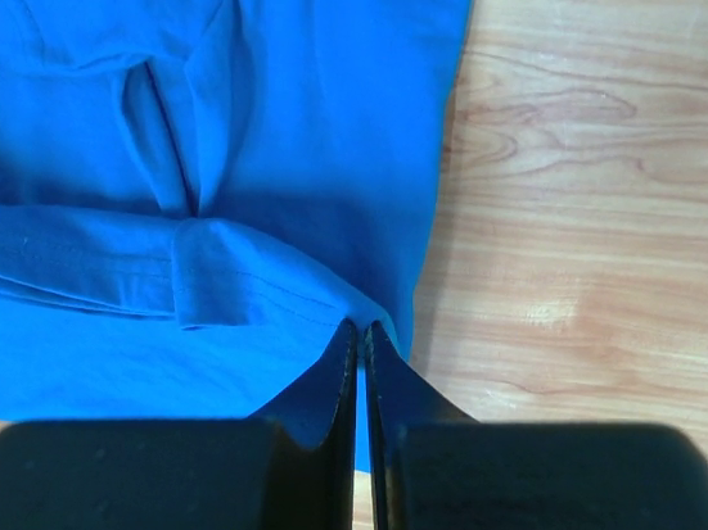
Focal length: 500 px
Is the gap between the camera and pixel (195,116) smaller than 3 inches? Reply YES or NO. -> NO
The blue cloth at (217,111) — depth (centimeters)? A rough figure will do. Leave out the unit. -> 17
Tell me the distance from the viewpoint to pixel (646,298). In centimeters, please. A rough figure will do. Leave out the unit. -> 19
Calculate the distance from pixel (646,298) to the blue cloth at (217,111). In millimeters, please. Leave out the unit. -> 175
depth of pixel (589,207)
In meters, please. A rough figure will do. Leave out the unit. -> 0.18
